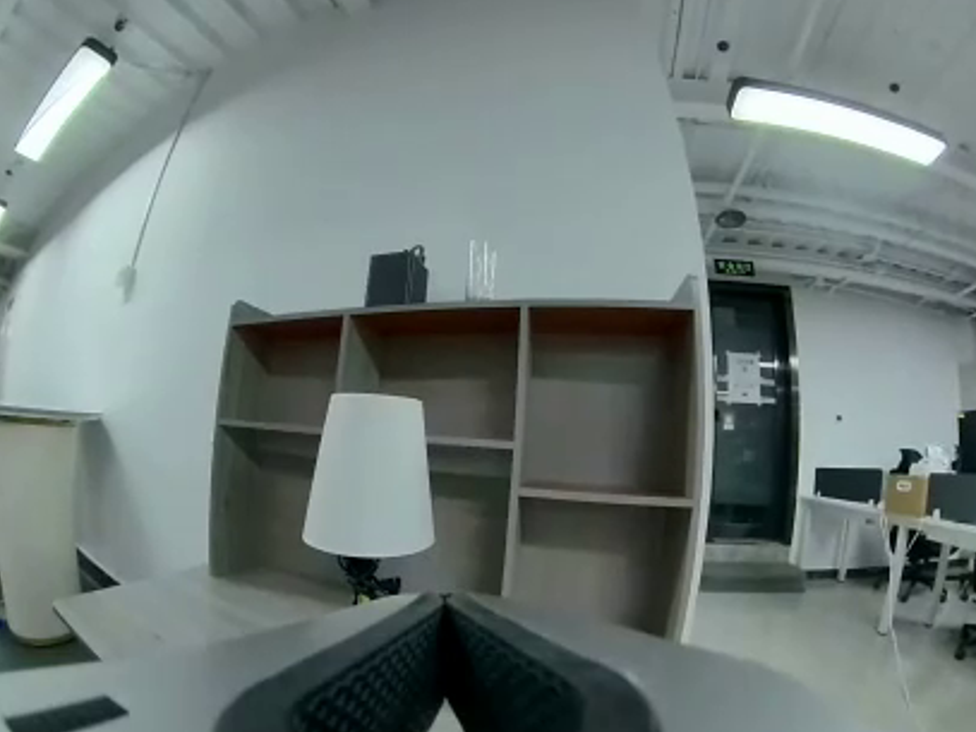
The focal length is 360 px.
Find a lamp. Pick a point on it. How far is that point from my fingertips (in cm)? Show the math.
Where the fingertips would meet: pixel (419, 590), depth ~ 10.7 cm
Lamp: pixel (368, 481), depth ~ 35.8 cm
Forward = object depth - fingertip depth = 35.8 - 10.7 = 25.1 cm
Right of the fingertips ~ -6.8 cm
Down from the fingertips ~ 0.9 cm
Straight-line distance = sqrt(forward**2 + right**2 + down**2) = sqrt(25.1**2 + (-6.8)**2 + 0.9**2) = 26.0 cm
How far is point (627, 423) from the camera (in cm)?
56.4
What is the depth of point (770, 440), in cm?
258.8
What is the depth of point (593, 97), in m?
0.642
